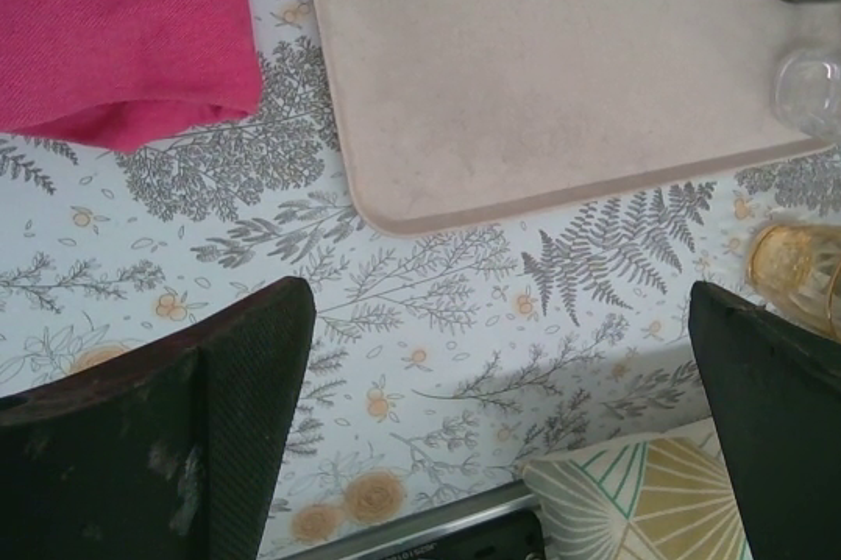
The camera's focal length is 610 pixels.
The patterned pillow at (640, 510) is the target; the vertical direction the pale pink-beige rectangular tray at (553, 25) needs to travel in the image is down.
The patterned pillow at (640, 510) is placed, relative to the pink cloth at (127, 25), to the right in this shot.
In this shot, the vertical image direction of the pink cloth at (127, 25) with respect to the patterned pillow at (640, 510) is up.
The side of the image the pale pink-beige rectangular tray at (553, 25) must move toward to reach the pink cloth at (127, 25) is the left.
